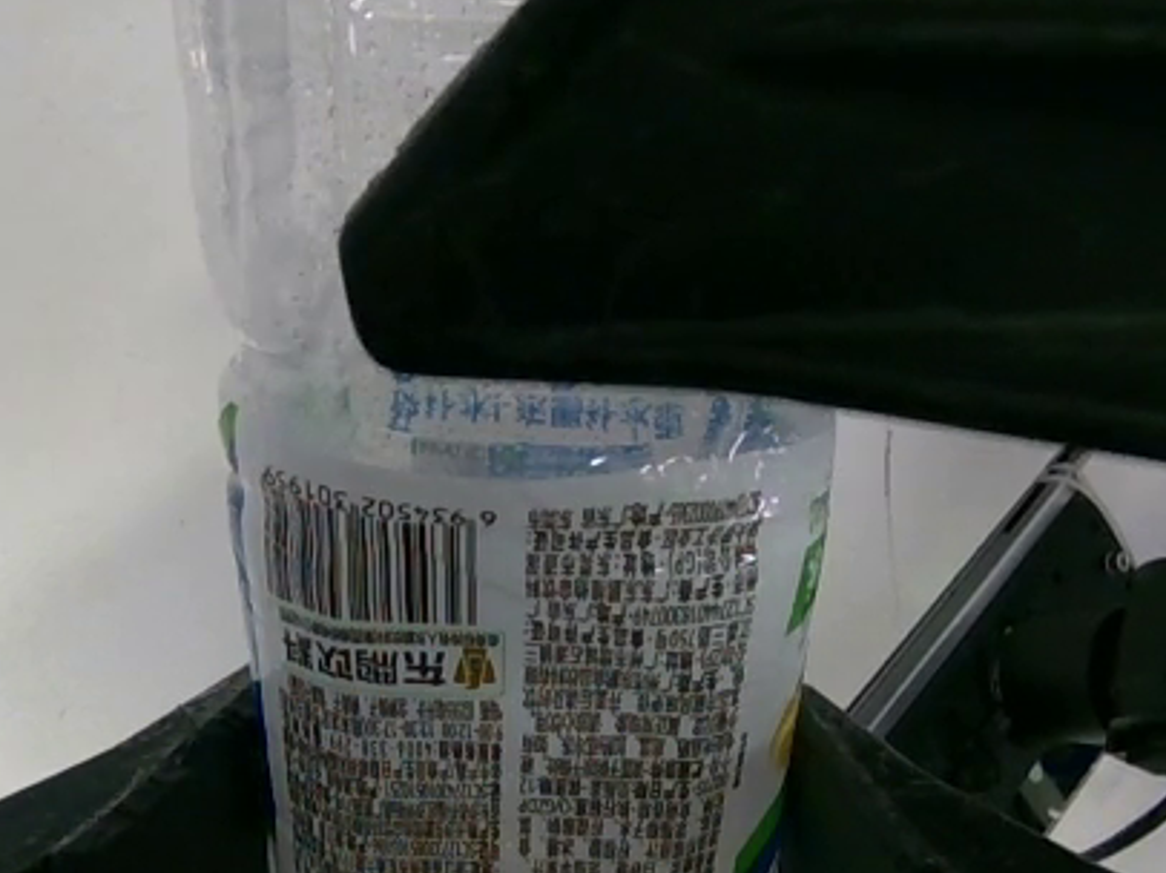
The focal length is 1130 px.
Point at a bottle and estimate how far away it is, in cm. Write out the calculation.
Location: (526, 598)
Endpoints: (237, 545), (826, 484)
Apparent span = √((826 - 237)² + (545 - 484)²) = 592 px
Real span ≈ 5.8 cm
Distance = focal length · real span / apparent span = 1130 · 5.8 / 592 = 11.1 cm
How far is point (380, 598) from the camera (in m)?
0.105
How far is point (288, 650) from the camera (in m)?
0.112
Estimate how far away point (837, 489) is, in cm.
50.7
